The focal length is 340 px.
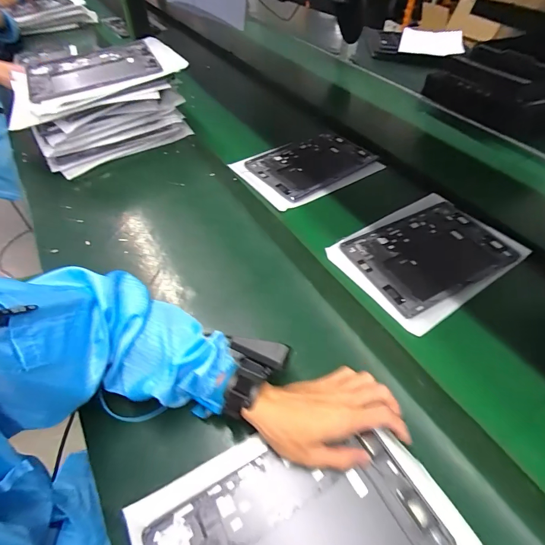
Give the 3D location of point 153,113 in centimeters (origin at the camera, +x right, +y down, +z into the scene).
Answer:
(-26.2, -35.1, 74.7)

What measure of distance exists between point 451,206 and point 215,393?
0.556 metres

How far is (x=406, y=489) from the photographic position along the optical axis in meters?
0.347

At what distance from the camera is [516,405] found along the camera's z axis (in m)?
0.407

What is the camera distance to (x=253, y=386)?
364 mm

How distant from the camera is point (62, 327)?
12.37 inches

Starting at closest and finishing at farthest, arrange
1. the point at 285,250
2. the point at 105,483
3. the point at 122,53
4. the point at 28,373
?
the point at 28,373
the point at 105,483
the point at 285,250
the point at 122,53

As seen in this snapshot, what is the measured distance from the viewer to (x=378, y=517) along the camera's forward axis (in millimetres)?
335

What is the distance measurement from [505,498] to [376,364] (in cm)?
17.5

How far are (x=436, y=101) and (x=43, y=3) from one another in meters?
1.702

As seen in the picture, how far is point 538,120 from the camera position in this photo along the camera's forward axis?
42.84 inches

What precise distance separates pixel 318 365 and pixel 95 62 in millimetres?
800

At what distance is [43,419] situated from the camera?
315 millimetres

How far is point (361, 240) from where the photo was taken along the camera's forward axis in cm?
58.2

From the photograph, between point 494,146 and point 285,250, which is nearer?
point 285,250

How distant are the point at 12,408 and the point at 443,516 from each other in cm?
41.3

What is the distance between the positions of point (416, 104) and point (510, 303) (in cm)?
70.8

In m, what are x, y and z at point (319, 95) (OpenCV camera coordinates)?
(0.155, -0.581, 1.115)

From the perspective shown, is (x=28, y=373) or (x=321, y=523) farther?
(x=321, y=523)

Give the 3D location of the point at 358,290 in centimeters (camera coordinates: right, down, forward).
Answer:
(13.3, 2.7, 52.1)

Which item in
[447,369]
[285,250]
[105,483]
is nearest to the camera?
[105,483]

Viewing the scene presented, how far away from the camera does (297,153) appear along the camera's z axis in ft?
2.565

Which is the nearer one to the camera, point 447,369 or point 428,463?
point 428,463
